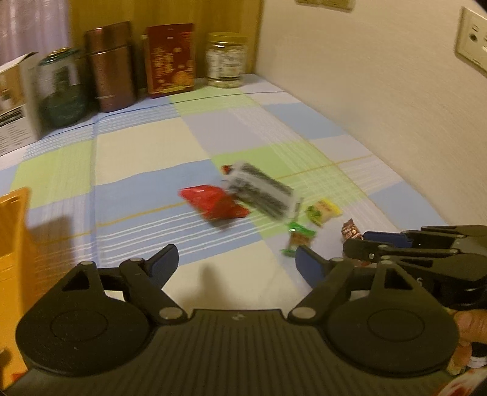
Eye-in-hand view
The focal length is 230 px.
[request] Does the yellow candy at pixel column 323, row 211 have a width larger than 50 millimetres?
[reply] nope
